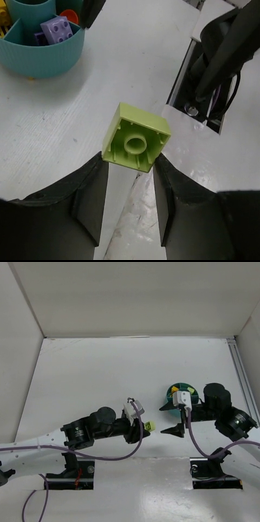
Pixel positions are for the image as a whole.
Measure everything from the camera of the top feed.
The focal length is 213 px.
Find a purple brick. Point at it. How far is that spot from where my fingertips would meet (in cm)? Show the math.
Where the fingertips would meet: at (129, 156), depth: about 14.9 cm
Purple brick: at (55, 28), depth: about 28.3 cm
Ahead = object depth - fingertip depth = 28.3 - 14.9 = 13.4 cm
Right of the fingertips: about -10.5 cm
Down from the fingertips: about -15.7 cm
Total distance = sqrt(ahead^2 + right^2 + down^2) = sqrt(13.4^2 + (-10.5)^2 + (-15.7)^2) = 23.2 cm
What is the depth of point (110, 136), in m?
0.126
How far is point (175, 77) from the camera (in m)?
0.451
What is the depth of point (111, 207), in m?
0.327
